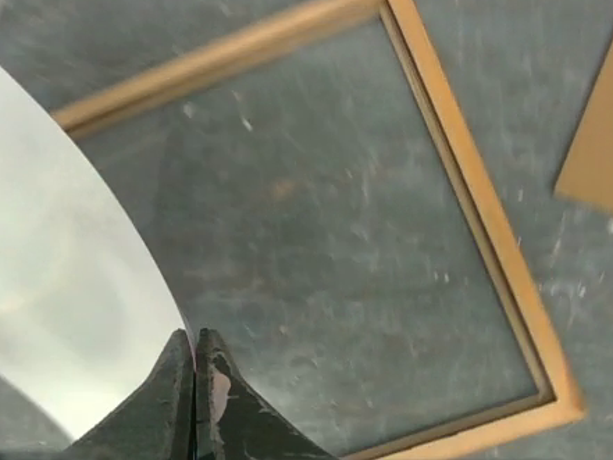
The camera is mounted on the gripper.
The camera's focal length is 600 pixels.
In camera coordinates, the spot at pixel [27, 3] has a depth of 0.481 m.
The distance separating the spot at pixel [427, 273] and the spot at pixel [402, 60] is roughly 0.158 m.
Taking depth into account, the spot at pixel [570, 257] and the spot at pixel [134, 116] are 0.334 m apart.
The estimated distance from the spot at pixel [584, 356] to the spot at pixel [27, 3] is 0.503 m.
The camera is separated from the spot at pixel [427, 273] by 0.446 m.
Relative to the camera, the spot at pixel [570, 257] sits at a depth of 0.447 m.
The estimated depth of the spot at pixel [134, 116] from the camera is 0.465 m.
